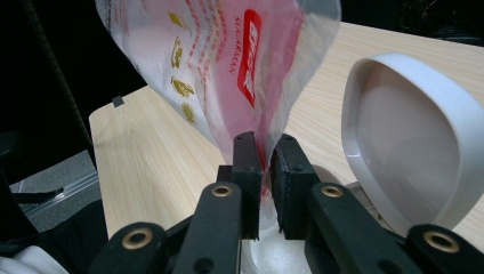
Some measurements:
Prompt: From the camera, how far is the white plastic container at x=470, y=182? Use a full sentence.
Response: The picture puts the white plastic container at x=470, y=182 at a depth of 81 mm.

